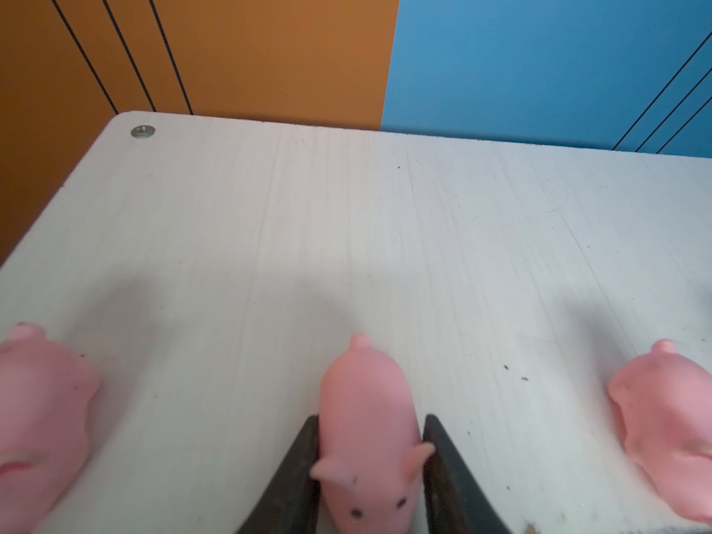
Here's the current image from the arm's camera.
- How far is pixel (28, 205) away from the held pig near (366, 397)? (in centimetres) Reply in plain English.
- About 54.6 cm, straight-line.
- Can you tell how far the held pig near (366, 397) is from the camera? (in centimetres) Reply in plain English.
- 8.6 cm, roughly.
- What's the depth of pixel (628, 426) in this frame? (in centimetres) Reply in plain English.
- It's about 10.3 cm away.
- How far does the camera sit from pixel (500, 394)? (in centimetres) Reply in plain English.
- Close to 11.2 cm.
